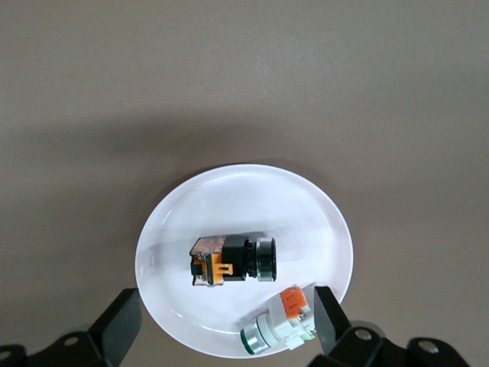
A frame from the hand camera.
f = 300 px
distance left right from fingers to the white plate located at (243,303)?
right 0.9 cm
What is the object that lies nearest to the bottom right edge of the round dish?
It appears to be a push-button or switch component with a white body, an orange section and a silver collar.
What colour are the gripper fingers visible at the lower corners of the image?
They are black.
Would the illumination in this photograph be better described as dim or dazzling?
Dim
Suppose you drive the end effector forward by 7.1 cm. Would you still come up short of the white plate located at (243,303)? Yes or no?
yes
